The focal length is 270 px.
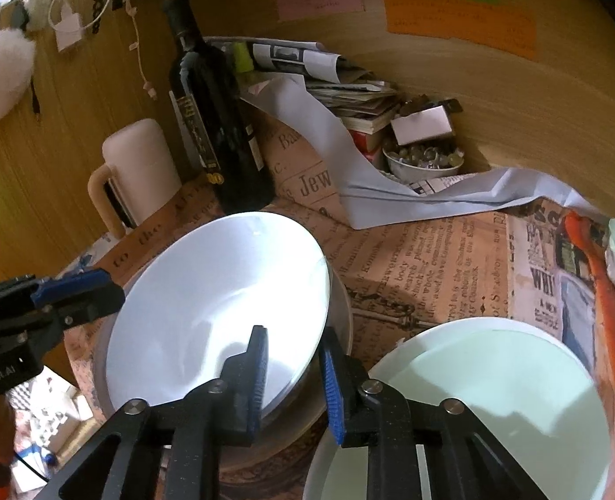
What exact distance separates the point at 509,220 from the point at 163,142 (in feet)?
1.392

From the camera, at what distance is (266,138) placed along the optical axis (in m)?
0.306

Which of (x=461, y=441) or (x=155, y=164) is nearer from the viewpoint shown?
(x=461, y=441)

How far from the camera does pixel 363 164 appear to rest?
0.313 metres

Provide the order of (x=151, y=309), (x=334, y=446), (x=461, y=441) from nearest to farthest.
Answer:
(x=461, y=441)
(x=334, y=446)
(x=151, y=309)

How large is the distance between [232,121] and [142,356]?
242mm

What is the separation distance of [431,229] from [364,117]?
150mm

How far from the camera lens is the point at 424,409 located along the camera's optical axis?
2.62 inches

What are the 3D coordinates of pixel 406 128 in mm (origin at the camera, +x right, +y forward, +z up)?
(120, 289, 147)

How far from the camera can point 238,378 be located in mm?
78

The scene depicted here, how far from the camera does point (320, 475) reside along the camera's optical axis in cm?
8.9

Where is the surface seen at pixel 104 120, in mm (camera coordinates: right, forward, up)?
(-259, 251, 177)

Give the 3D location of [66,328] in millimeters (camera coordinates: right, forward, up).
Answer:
(-123, 93, -38)

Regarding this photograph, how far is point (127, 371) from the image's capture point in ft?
0.417

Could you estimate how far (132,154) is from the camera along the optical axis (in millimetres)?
249

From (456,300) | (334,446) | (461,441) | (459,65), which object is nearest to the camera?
(461,441)

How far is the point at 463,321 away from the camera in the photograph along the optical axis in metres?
0.141

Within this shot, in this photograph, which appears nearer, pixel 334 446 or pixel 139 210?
pixel 334 446

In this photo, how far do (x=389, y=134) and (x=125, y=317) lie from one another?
0.343m

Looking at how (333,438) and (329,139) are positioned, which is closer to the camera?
(333,438)

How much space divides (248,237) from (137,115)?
0.286 m

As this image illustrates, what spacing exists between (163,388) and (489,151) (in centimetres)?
44.4

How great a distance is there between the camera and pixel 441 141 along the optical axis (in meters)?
0.295
